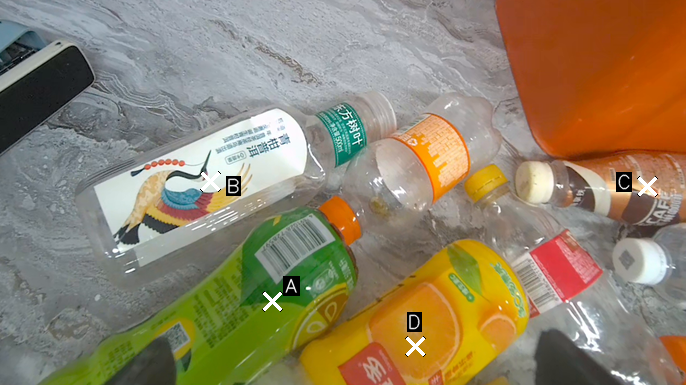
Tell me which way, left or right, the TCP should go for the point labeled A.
left
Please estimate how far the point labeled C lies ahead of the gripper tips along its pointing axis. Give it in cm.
17.5 centimeters
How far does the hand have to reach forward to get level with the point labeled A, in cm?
6.8 centimeters
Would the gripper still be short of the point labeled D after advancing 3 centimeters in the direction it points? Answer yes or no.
yes
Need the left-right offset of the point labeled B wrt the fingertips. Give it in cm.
left: 8.0 centimeters
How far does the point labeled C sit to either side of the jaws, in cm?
right: 22.9 centimeters
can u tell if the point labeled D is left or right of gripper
right
